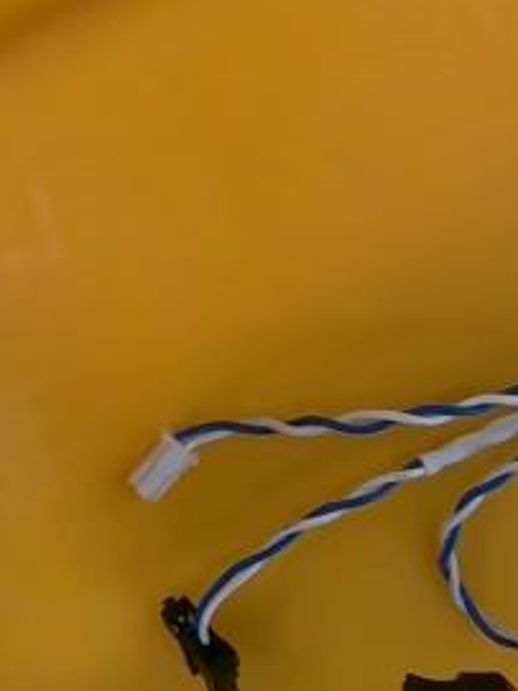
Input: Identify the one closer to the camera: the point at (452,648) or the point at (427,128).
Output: The point at (427,128)
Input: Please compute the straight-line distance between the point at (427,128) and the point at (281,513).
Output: 0.055 meters
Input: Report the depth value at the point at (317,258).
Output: 0.131 meters
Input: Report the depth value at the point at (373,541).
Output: 0.143 meters
